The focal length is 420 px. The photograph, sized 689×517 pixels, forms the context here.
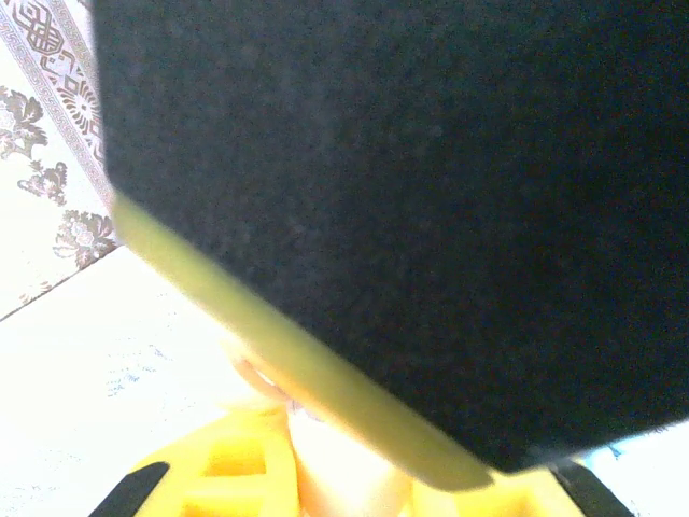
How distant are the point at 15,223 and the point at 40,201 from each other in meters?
0.031

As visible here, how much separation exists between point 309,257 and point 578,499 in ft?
0.165

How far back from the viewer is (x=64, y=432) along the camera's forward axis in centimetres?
28.8

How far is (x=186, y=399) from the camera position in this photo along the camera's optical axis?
293mm

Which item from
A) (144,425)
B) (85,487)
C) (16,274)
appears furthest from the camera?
(16,274)

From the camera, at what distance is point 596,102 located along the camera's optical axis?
1.08 inches

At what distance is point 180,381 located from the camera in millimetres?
306

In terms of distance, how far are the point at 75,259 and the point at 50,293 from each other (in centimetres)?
5.0

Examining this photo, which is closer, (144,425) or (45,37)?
(144,425)

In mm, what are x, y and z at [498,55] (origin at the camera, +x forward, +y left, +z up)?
(28, -10, 14)

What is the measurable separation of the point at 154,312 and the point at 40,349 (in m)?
0.101

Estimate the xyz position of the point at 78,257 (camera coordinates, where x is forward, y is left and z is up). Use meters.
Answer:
(0.469, 0.305, 0.001)

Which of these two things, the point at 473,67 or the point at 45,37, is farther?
the point at 45,37

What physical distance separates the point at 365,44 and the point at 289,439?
2.32 inches

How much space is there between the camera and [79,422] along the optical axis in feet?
0.960

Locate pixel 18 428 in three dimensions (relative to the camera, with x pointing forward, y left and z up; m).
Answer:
(0.299, 0.237, -0.121)

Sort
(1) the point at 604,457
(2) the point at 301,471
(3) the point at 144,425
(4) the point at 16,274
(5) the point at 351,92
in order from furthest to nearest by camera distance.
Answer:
(4) the point at 16,274 > (3) the point at 144,425 > (1) the point at 604,457 > (2) the point at 301,471 > (5) the point at 351,92

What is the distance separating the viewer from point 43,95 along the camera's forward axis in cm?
41.1

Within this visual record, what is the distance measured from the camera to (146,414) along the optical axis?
288 millimetres

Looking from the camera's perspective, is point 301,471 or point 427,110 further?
point 301,471

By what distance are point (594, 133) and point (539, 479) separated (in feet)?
0.160

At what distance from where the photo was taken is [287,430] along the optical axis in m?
0.069

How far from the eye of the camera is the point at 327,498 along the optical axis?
61 mm
